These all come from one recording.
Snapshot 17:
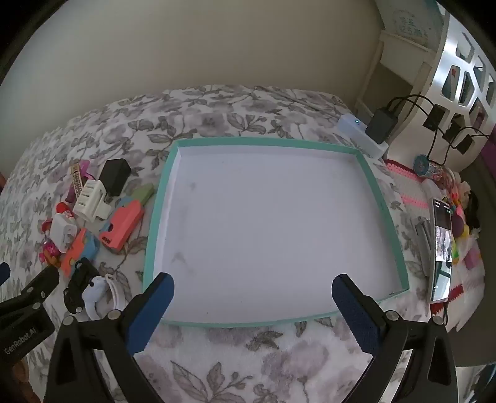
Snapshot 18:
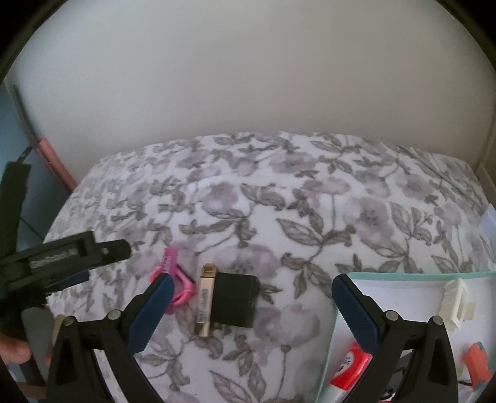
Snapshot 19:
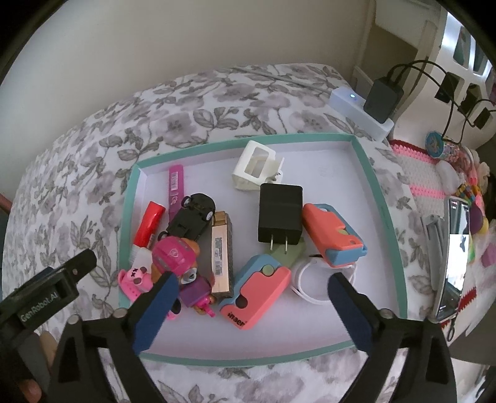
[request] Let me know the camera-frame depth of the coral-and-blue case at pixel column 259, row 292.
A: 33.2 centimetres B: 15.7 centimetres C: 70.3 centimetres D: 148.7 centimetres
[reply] B: 15.7 centimetres
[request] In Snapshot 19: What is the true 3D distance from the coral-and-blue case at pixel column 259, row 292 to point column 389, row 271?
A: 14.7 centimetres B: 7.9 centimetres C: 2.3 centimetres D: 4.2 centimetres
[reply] A: 14.7 centimetres
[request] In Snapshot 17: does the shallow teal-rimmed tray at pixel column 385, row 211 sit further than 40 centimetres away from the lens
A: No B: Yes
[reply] A: No
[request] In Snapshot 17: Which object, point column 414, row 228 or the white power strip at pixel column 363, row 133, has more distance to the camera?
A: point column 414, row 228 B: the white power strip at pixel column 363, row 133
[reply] B: the white power strip at pixel column 363, row 133
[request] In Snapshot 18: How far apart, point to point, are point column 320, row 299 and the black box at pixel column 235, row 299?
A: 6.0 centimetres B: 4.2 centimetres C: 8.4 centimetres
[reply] C: 8.4 centimetres
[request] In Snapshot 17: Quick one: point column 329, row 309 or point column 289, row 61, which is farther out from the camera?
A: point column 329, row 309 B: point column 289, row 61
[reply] B: point column 289, row 61
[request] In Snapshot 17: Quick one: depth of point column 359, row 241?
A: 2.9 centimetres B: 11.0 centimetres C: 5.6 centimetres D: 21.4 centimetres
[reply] D: 21.4 centimetres
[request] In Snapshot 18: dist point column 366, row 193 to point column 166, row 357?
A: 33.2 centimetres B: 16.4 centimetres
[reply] A: 33.2 centimetres
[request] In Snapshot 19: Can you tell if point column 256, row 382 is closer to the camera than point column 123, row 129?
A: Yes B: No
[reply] A: Yes
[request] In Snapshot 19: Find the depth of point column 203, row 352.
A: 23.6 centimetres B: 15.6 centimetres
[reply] B: 15.6 centimetres
